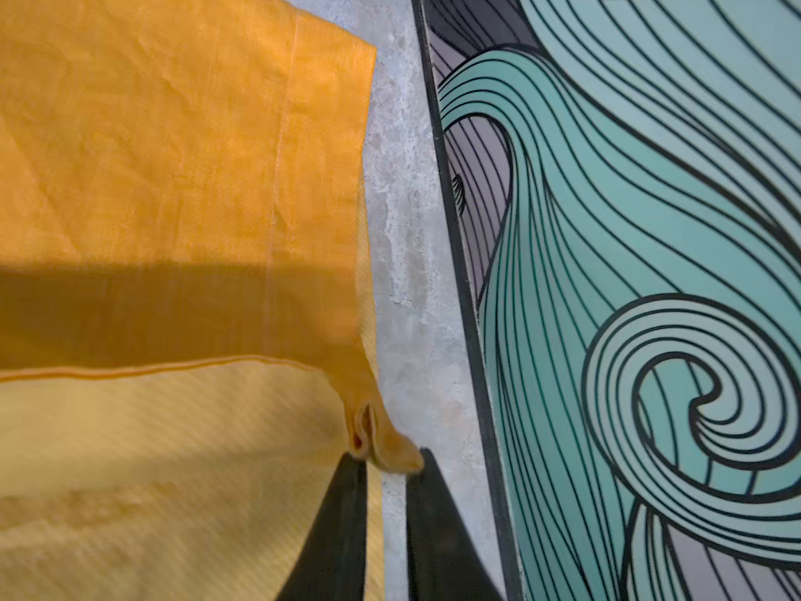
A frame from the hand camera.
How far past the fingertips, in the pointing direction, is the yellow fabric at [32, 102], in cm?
7.1 cm
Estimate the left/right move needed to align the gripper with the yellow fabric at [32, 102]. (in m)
Left: 0.114 m
